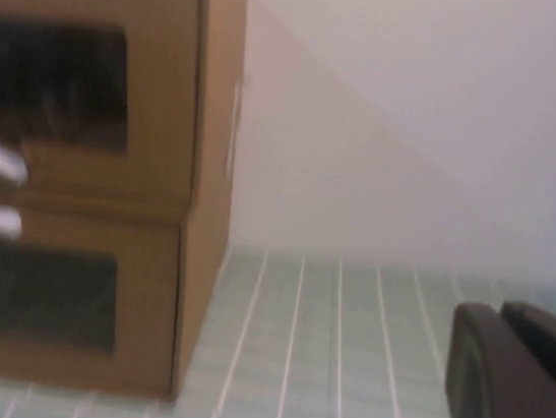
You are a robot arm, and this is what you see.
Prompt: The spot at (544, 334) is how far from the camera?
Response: 0.101 metres.

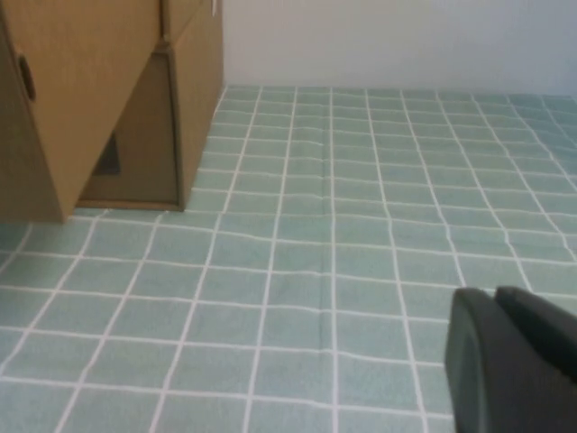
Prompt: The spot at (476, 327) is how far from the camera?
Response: 0.097 metres.

